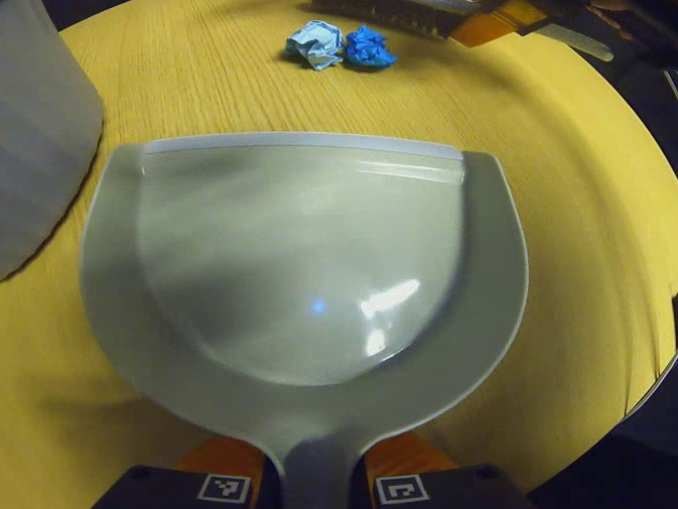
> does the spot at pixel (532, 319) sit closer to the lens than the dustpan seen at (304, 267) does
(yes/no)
no
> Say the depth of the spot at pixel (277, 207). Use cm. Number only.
15.2
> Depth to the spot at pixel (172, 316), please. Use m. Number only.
0.134
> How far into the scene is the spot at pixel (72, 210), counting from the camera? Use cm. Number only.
15.6
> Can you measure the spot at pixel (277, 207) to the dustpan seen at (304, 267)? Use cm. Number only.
3.6
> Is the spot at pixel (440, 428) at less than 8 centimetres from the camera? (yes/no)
no
